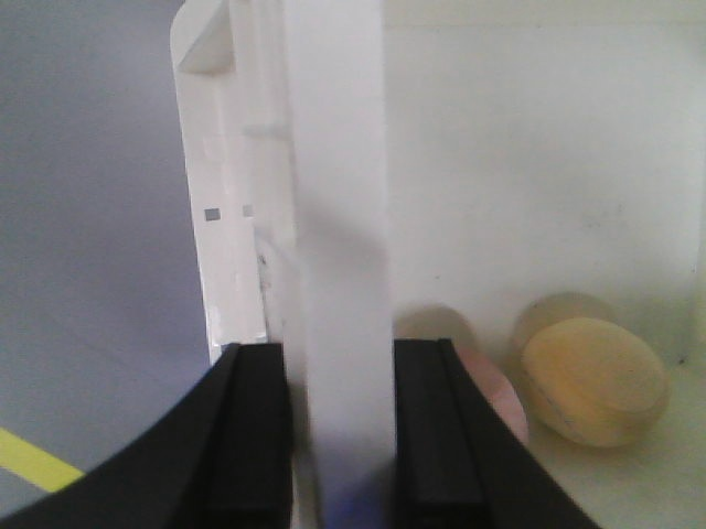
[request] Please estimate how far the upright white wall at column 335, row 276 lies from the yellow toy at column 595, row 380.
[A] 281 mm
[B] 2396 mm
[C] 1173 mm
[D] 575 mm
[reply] A
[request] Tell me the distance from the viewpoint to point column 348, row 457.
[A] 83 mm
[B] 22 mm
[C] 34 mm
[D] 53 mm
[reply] A
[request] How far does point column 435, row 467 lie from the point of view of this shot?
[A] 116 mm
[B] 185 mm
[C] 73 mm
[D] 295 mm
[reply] C
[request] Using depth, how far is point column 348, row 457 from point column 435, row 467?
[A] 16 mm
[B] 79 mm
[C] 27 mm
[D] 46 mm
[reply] A
